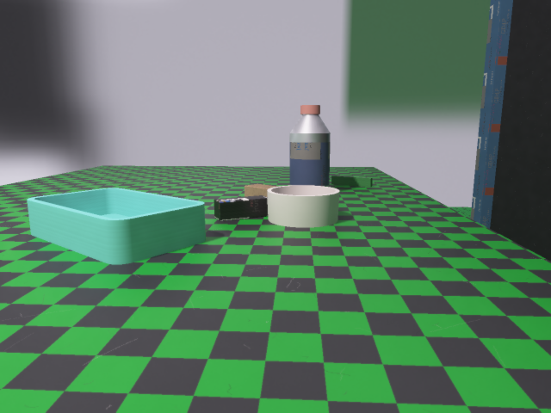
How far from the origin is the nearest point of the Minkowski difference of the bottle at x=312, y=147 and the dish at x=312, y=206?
12 cm.

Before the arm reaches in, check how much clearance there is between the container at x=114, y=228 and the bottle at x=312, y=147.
25 cm.

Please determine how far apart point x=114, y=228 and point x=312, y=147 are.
36 cm.

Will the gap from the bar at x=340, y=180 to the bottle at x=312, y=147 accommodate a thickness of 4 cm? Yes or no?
Yes.

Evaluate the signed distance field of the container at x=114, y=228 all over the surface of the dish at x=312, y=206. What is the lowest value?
9 cm.

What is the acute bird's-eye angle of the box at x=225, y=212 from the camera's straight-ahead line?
64 deg.

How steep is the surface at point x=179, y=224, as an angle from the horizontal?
90 deg.

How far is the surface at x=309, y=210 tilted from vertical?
2 deg.

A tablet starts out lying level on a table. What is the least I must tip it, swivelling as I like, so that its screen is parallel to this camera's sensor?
79 deg.

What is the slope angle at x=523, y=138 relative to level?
90 deg.

